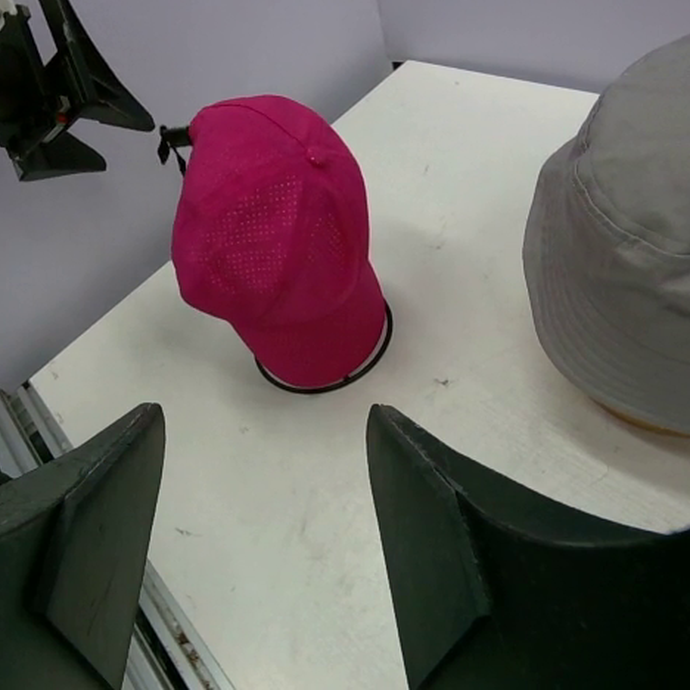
Q1. To land on the grey brim, should the pink cap @ (x=273, y=221) move up or down on screen?
[A] down [B] up
A1. A

Q2. Is the end effector's horizontal position to the right of the grey hat?
[A] Yes [B] No
A2. B

Q3. Does the grey brim need moving right or left to be centred horizontally in the frame?
[A] right [B] left
A3. B

Q4. In image coordinates, is the pink cap @ (x=273, y=221) located right or left of the grey hat?
[A] left [B] right
A4. A

Q5. Image-space vertical direction of the grey hat relative to the grey brim: up or down?
[A] down [B] up
A5. B

Q6. moving the gripper 50 cm forward: do the fingertips end up short of the pink cap @ (x=273, y=221)?
[A] No [B] Yes
A6. A

